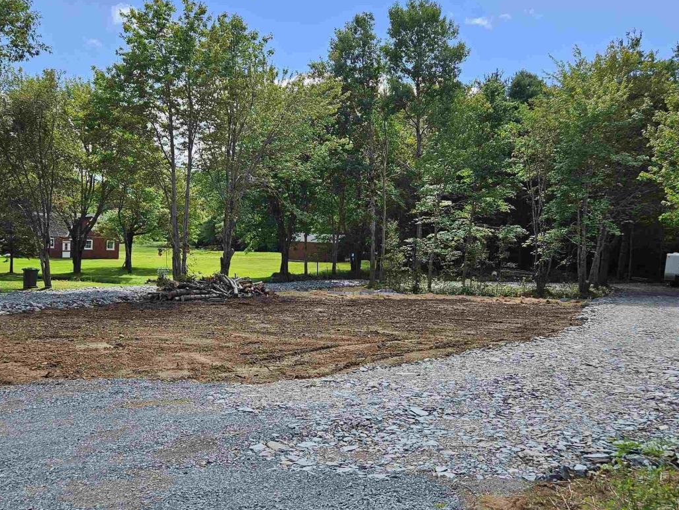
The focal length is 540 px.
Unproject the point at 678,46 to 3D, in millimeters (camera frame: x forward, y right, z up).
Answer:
(29435, 17502, 10729)

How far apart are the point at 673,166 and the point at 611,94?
4.08 m

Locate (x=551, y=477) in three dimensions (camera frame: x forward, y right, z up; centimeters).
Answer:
(393, 155, -164)

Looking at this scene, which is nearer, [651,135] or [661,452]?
[661,452]

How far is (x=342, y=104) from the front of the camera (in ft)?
91.2

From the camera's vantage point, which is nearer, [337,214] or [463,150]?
[463,150]

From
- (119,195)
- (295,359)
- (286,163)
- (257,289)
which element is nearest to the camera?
(295,359)

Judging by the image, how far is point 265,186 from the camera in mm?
23805

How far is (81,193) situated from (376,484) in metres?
25.2

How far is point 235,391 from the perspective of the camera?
6123mm

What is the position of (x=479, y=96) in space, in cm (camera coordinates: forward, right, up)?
(2924, 731, 828)

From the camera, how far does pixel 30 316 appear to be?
11954 mm

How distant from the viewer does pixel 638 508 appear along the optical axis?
284cm

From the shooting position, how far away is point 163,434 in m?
4.48

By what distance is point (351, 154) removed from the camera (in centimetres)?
2786

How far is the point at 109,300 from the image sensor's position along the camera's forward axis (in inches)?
595

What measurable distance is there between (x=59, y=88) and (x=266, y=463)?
21.4m

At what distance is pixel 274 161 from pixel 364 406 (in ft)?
54.2

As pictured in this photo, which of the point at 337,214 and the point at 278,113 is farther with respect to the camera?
the point at 337,214

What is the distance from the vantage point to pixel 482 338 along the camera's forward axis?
10361 millimetres

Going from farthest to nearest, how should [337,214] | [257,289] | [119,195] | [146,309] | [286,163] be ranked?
[337,214] → [119,195] → [286,163] → [257,289] → [146,309]

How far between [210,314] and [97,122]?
1001cm

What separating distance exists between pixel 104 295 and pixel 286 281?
1270 centimetres
